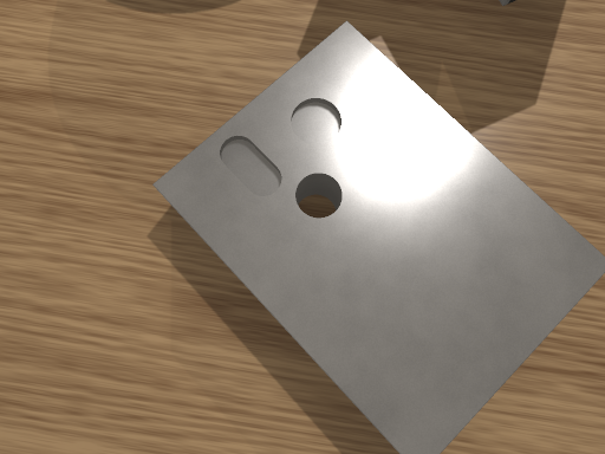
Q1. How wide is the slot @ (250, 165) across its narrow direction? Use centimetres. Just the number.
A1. 2

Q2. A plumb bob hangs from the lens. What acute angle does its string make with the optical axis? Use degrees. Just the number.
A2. 13

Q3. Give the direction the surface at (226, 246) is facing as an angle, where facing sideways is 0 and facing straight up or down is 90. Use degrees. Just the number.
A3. 90

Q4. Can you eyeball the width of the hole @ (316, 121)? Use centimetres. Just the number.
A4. 3

